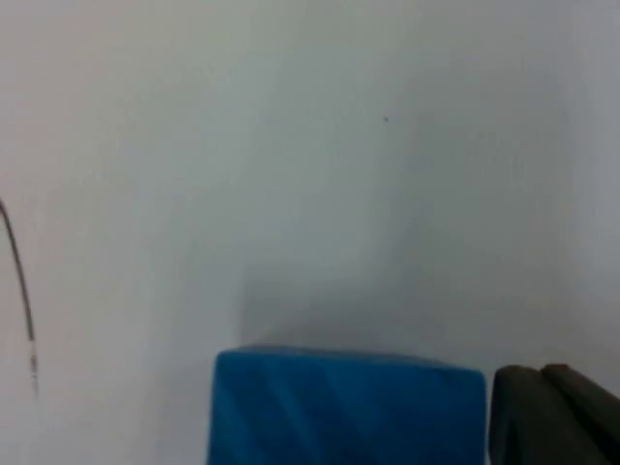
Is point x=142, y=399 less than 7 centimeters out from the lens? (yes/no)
no
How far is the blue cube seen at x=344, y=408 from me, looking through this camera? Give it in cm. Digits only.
10.8
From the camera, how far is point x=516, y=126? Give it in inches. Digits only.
6.7
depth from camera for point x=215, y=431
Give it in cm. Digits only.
10.8
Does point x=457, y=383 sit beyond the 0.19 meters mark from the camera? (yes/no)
no
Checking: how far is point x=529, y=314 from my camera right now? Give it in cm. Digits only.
16.1
